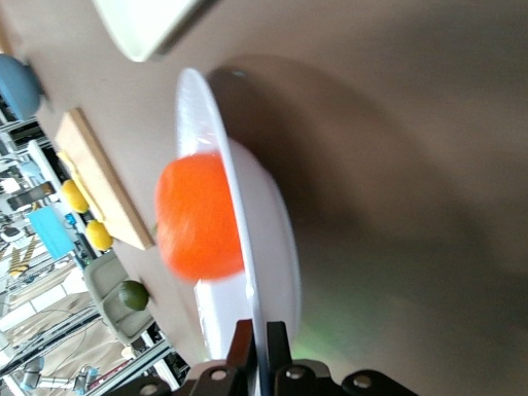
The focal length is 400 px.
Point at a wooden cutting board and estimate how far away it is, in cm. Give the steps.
Pixel: (127, 227)
Endpoints: (62, 119), (132, 245)
Apparent size = √((132 − 62)² + (245 − 119)²) = 144 px
Real size ≈ 24.0 cm
Depth = focal length × real size / apparent size = 400 × 24.0 / 144 = 66.7 cm
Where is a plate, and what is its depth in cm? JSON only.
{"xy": [264, 292], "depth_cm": 14.7}
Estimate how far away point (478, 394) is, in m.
0.189
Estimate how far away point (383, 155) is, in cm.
16.3
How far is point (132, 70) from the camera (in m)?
0.337
